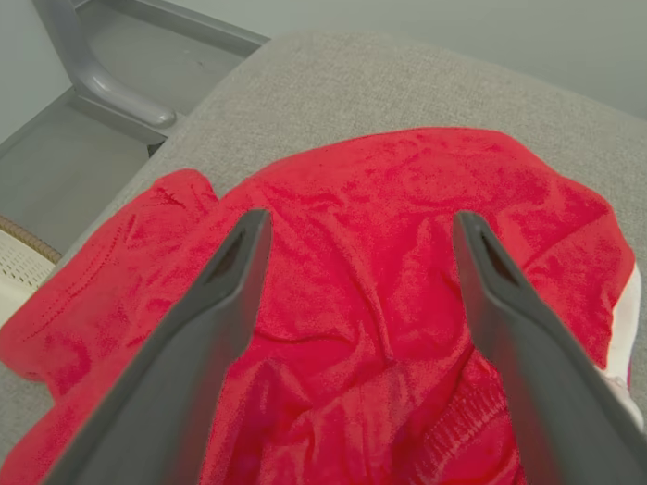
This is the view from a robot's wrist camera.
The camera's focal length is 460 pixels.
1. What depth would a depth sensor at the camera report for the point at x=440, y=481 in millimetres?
159 mm from the camera.
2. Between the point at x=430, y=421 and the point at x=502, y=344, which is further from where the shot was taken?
The point at x=430, y=421.
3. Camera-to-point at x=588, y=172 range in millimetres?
Depth: 276 mm.
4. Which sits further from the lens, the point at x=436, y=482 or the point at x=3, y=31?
The point at x=3, y=31, it's more distant.
